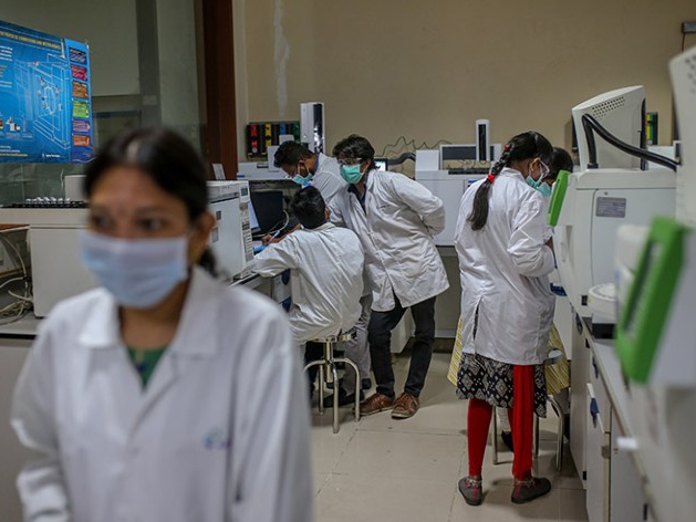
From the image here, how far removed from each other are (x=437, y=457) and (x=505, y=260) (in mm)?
1042

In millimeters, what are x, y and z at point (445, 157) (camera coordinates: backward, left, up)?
(-4703, -608, 646)

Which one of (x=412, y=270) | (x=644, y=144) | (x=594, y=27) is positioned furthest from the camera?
(x=594, y=27)

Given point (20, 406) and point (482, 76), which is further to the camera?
point (482, 76)

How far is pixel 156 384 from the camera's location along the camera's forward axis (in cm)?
106

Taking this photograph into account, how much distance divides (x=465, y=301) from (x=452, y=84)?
255 centimetres

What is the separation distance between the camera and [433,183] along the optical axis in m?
4.55

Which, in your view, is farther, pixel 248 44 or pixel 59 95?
pixel 248 44

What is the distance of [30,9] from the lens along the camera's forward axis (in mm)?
4479

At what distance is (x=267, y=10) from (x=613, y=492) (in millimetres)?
4239

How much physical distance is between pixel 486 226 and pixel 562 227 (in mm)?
467

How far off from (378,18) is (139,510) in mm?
4541

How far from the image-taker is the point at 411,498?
9.62 ft

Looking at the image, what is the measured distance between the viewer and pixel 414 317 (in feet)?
12.9

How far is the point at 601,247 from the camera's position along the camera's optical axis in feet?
6.94

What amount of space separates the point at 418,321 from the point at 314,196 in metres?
0.93

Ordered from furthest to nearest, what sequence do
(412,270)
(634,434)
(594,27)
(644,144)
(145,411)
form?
(594,27)
(412,270)
(644,144)
(634,434)
(145,411)

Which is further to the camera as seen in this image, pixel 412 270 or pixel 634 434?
pixel 412 270

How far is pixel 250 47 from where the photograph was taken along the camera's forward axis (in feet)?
17.5

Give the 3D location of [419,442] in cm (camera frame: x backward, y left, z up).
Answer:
(-348, -33, -84)

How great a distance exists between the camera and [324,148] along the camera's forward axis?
5.08 metres

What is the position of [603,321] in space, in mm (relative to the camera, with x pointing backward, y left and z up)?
(-2088, -707, -167)

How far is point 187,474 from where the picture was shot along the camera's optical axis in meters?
1.06
